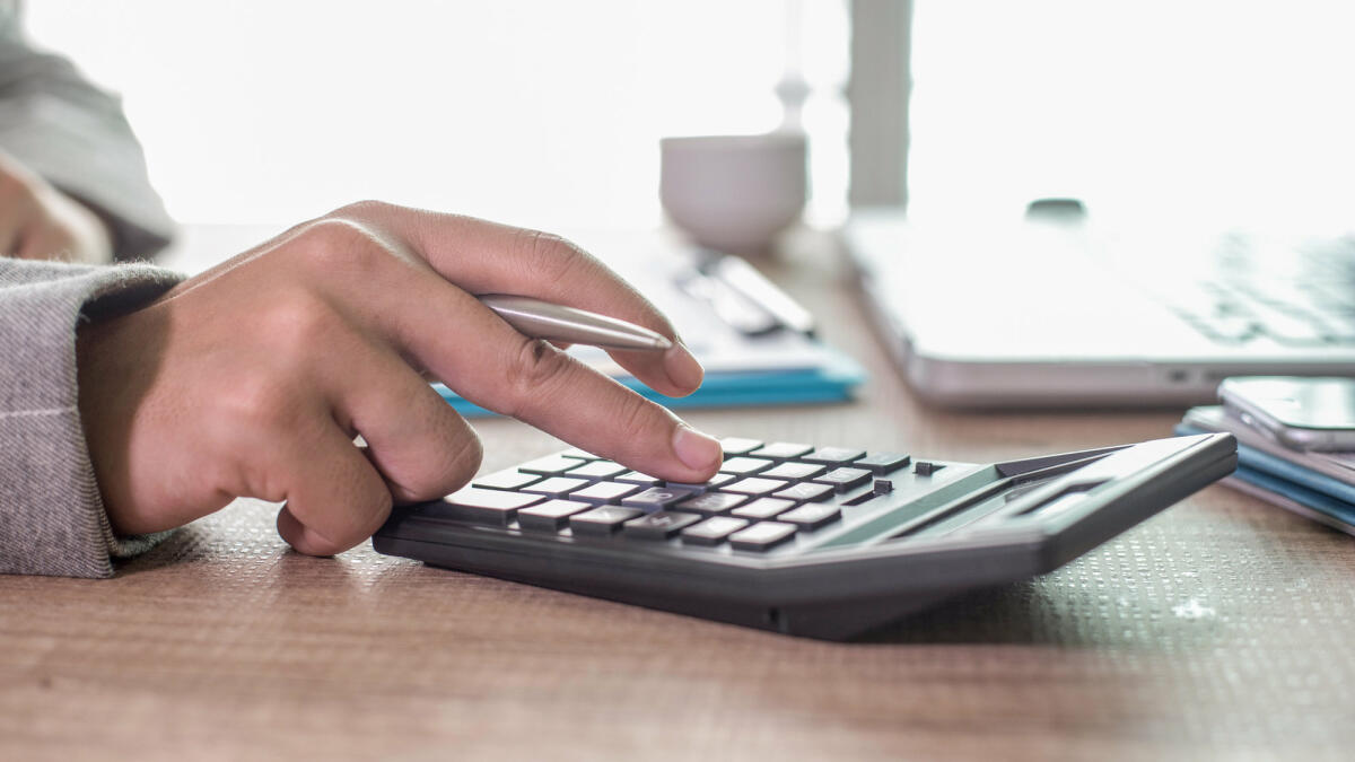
- depth from camera for the calculator located at (x=800, y=530)
A) 35.0 inches B) 154.4 inches C) 73.5 inches D) 16.7 inches
- D
- Please compare the white ceramic mug and the gray calculator key located at (x=481, y=505) and say which is nearer to the camera.
A) the gray calculator key B) the white ceramic mug
- A
- Let me know the depth of point (x=514, y=393).
A) 3.5 inches B) 6.1 inches C) 18.7 inches D) 10.7 inches
- C
- Does the gap between the lens and the blue folder located at (x=739, y=386) exceed 40 inches?
A) Yes B) No
- B
